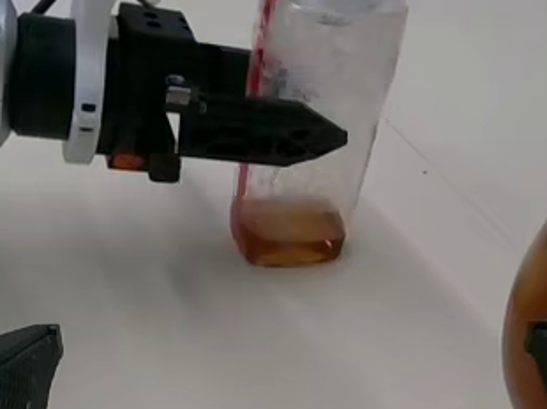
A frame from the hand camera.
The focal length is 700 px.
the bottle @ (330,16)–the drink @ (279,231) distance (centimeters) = 11.0
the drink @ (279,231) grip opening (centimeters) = 3.4
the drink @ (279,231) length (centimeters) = 6.0
